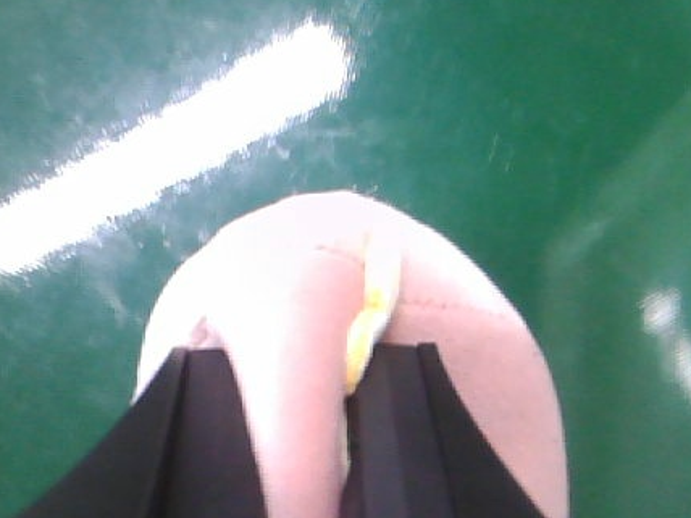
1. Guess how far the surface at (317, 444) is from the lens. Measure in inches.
around 4.0 inches
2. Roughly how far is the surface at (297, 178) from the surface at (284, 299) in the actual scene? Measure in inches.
around 3.3 inches
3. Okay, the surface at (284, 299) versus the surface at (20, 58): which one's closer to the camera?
the surface at (284, 299)
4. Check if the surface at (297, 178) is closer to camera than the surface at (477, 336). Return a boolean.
false
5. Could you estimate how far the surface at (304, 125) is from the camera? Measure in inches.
around 7.8 inches
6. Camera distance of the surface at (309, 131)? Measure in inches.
around 7.8 inches
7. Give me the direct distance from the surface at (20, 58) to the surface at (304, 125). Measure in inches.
around 3.0 inches
